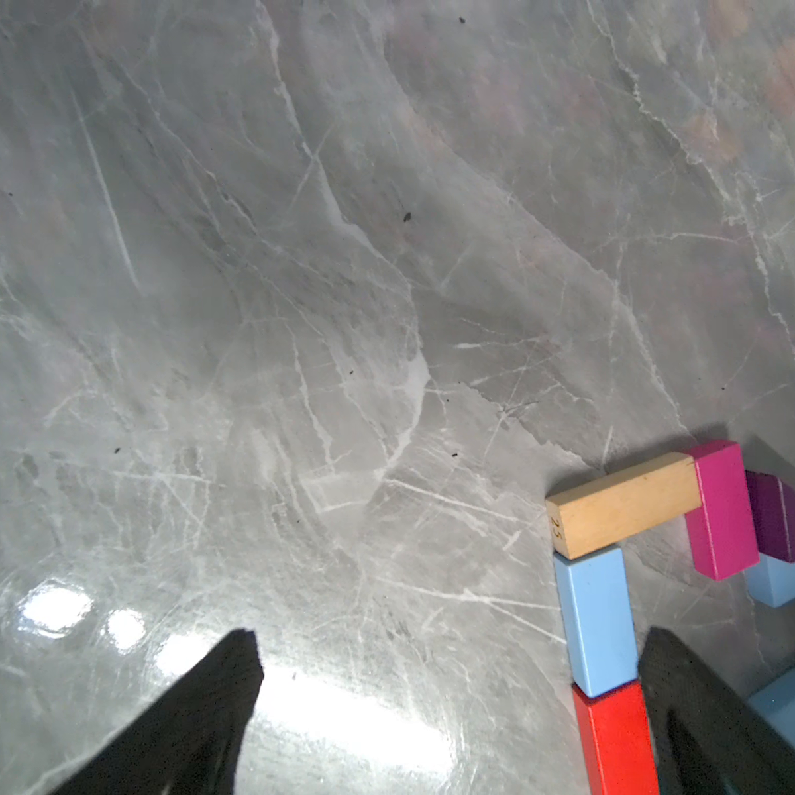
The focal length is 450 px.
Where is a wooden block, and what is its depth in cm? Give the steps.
Pixel: (644, 495)
Opposite edges: (613, 473), (634, 533)
Size in the image = sqrt((634 - 613)^2 + (533 - 473)^2) = 64 px
True size ≈ 2.8 cm
Depth = focal length * true size / size in the image = 450 * 2.8 / 64 = 19.7 cm
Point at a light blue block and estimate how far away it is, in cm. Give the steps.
Pixel: (591, 581)
Opposite edges: (587, 555), (609, 690)
Size in the image = sqrt((609 - 587)^2 + (690 - 555)^2) = 137 px
True size ≈ 6.1 cm
Depth = focal length * true size / size in the image = 450 * 6.1 / 137 = 20.0 cm
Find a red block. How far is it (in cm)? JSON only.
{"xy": [609, 716], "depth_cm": 20.7}
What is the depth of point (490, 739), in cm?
20.7
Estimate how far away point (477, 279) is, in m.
0.200
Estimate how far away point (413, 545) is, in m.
0.195
